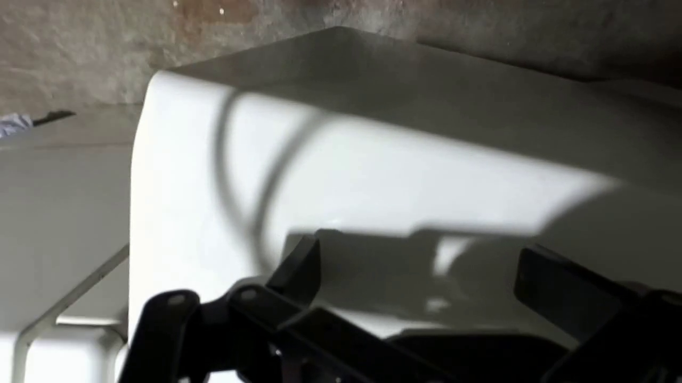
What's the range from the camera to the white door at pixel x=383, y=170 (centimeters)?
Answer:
14.3 centimeters
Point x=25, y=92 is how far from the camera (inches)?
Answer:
46.0 inches
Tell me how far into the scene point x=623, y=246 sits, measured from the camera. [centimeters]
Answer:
13.7 centimeters
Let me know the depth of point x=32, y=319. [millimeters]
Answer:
270 millimeters
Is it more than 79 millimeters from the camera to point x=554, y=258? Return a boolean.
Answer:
True
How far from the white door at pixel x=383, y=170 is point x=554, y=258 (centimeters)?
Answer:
6.4 centimeters
